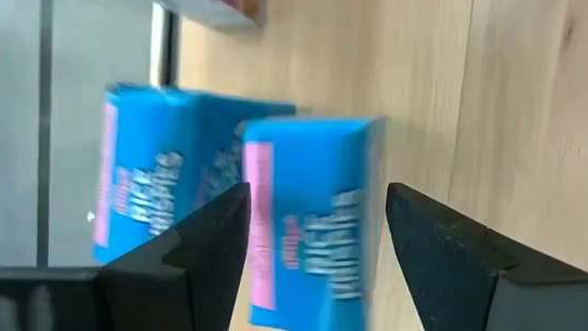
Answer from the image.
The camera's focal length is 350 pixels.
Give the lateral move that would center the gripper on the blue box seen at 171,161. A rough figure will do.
Left by 5cm.

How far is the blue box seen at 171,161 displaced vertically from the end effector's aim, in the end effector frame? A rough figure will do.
Up by 1cm.

